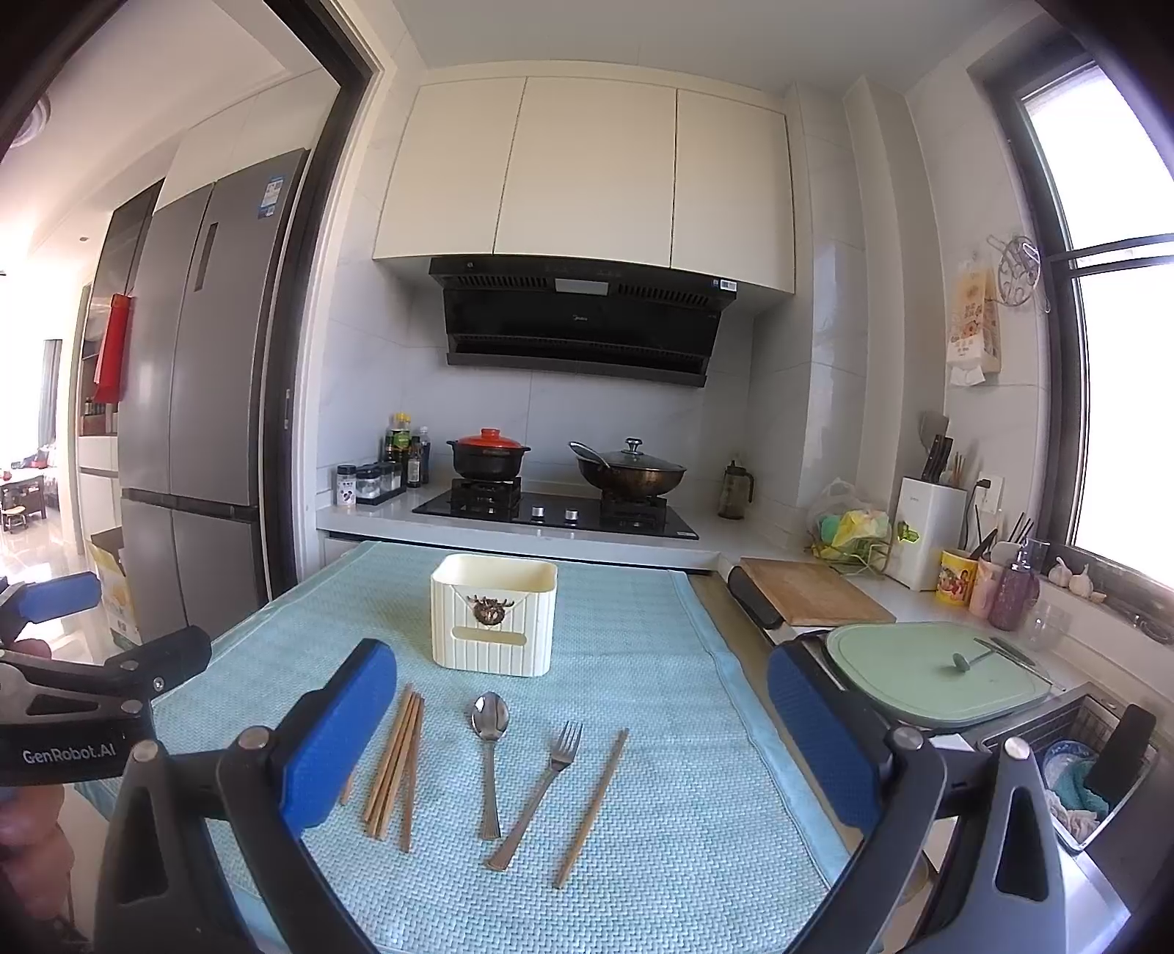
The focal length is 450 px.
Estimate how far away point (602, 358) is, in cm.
142.1
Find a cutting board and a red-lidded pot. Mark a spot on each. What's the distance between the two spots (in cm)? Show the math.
Cutting board: at (808, 594), depth: about 71.5 cm
Red-lidded pot: at (486, 455), depth: about 124.4 cm
Gap in the image plane: about 73.1 cm
Depth gap = 124.4 - 71.5 = 52.9 cm
Total distance = sqrt(gap in the image plane^2 + depth gap^2) = sqrt(73.1^2 + 52.9^2) = 90.2 cm
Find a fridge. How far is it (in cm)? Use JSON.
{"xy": [230, 263], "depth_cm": 85.0}
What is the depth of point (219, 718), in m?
0.340
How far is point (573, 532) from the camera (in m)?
1.100
